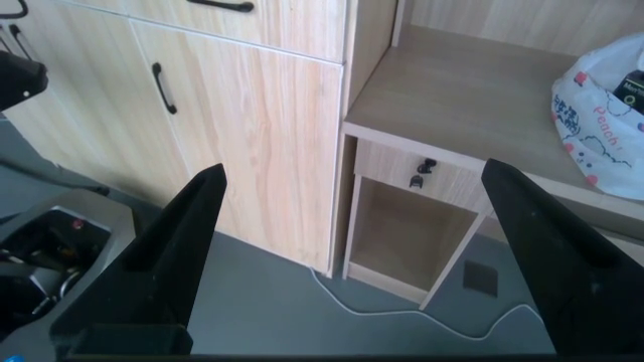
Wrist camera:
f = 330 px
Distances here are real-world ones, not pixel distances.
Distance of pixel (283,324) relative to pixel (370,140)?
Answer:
Approximately 703 mm.
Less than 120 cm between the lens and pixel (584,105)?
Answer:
yes
